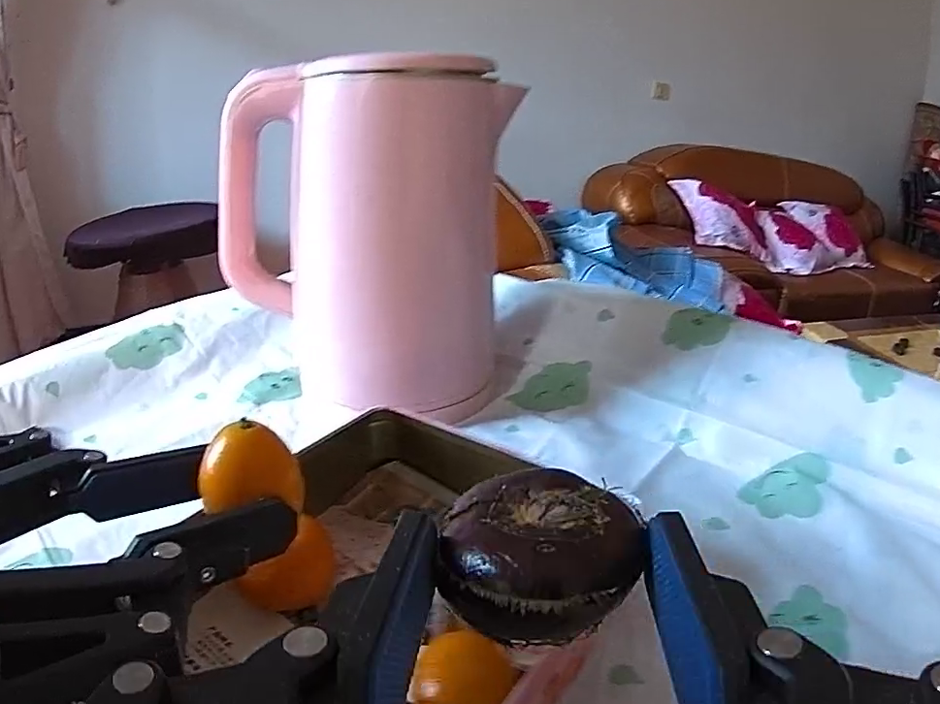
Operator: How wide is the dark brown fruit at (x=542, y=553), so I know how far to open the claw in cm? Number only.
Robot: 4.0
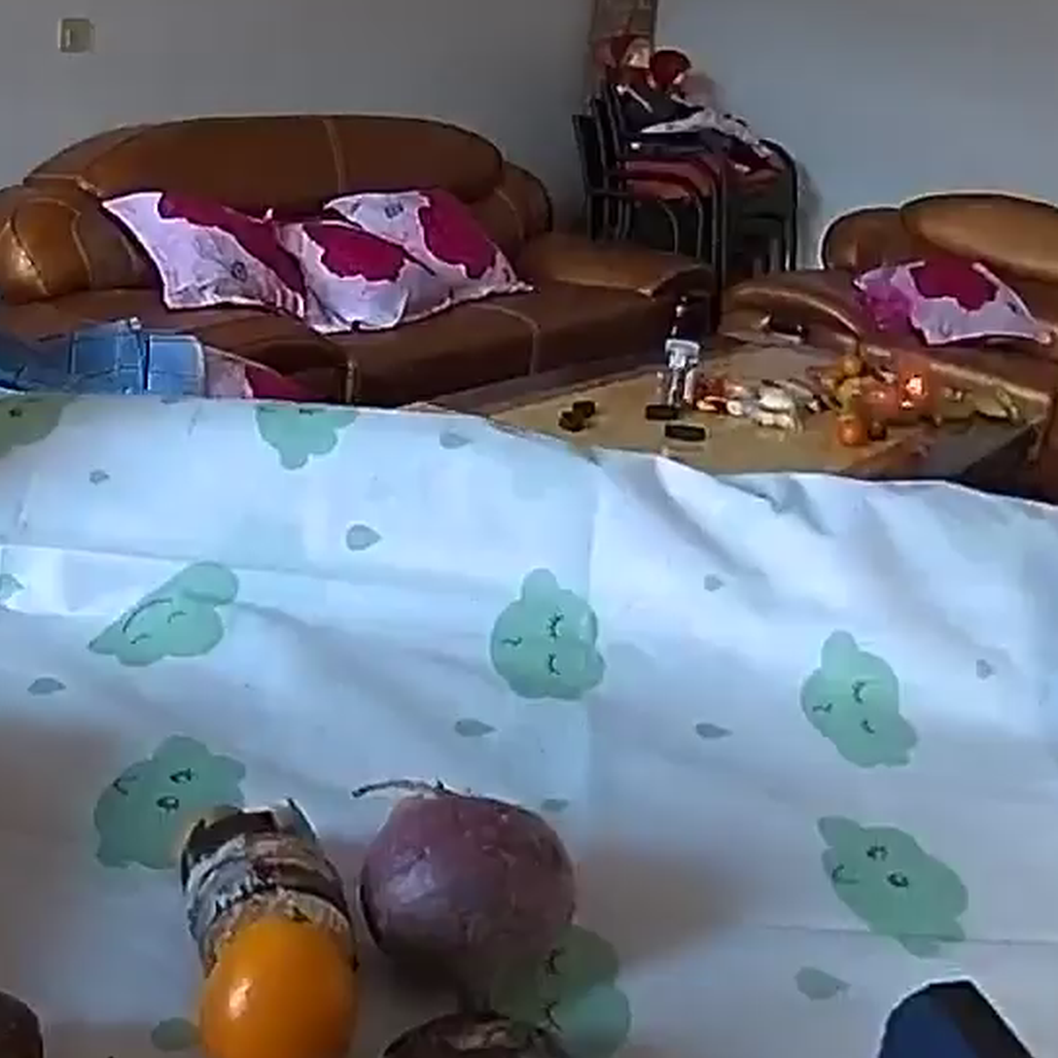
Operator: How wide is the purple fruit at (x=461, y=881), so I know how far to open the claw in cm? Number only.
Robot: 5.0
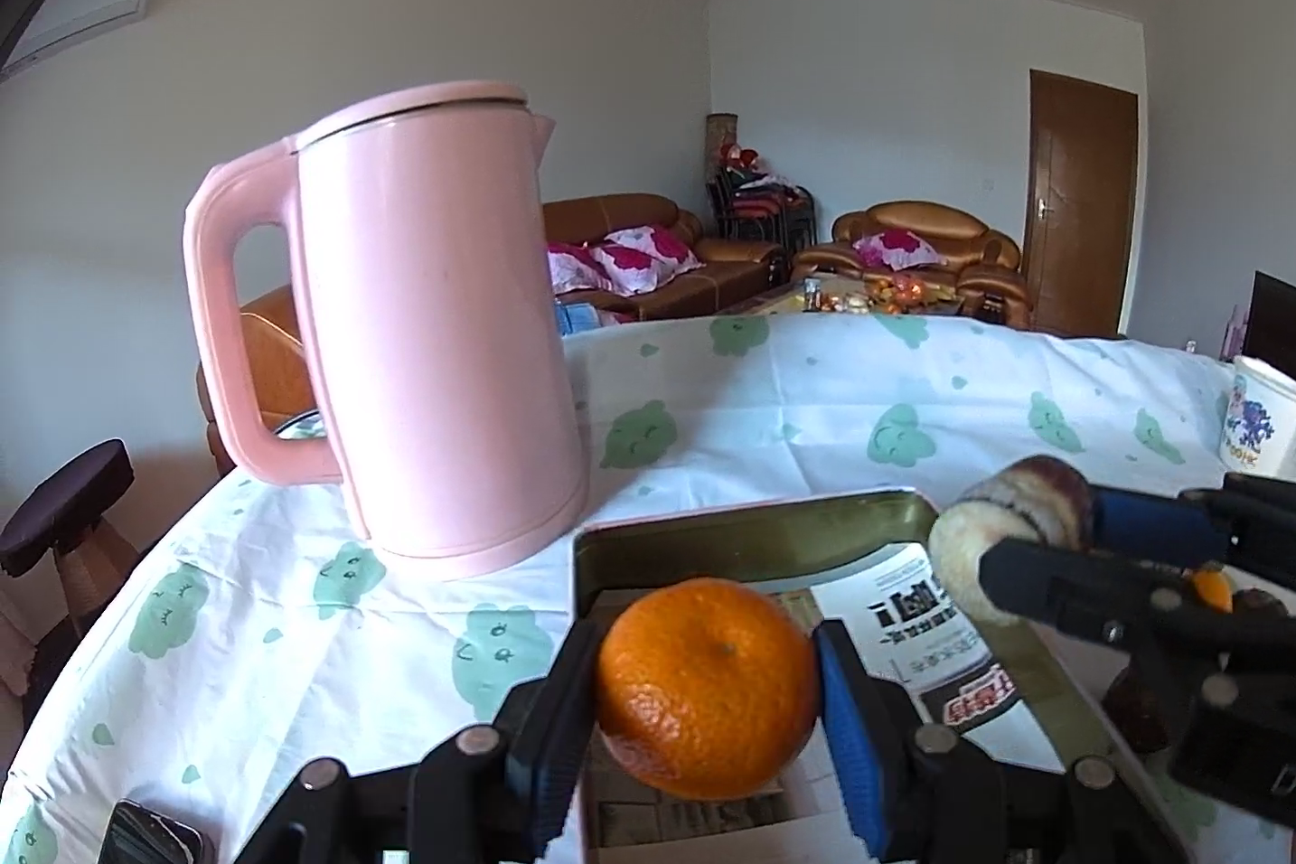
Operator: How wide is the dimpled skin at (x=705, y=669), so I know how far to open the claw in cm? Number only.
Robot: 4.1
